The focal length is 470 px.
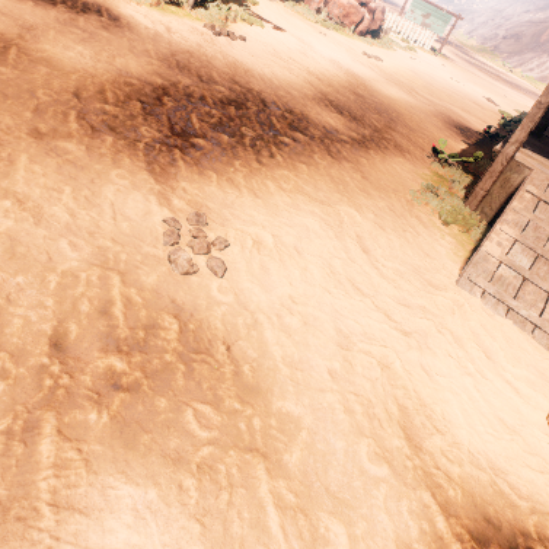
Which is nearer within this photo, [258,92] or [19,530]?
[19,530]

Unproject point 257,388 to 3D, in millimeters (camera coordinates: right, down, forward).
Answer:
(-90, 630, 2812)

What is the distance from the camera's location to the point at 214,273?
339cm

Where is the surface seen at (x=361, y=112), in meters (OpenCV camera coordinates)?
(1.67, -3.09, 8.43)

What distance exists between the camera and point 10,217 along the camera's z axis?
10.0ft

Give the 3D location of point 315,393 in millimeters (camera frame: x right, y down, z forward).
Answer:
(257, 698, 2938)

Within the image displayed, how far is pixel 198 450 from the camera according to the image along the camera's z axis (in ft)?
7.93

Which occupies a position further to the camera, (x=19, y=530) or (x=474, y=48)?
(x=474, y=48)

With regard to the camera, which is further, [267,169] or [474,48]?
[474,48]

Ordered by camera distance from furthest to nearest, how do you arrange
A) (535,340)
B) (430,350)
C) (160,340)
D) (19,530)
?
(535,340), (430,350), (160,340), (19,530)

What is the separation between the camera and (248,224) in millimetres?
4057

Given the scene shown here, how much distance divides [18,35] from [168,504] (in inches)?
210

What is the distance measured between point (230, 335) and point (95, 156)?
2.08 m

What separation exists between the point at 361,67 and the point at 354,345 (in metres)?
10.9

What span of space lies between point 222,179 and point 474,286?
274cm

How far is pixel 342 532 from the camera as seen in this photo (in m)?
2.36

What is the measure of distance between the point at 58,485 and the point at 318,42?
12.9 meters

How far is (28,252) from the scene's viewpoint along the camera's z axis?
115 inches

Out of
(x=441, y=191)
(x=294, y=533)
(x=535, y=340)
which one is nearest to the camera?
(x=294, y=533)

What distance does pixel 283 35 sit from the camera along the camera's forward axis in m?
11.3

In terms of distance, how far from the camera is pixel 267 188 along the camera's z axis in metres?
4.69

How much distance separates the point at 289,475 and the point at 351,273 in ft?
6.52

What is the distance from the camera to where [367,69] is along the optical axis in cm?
1228
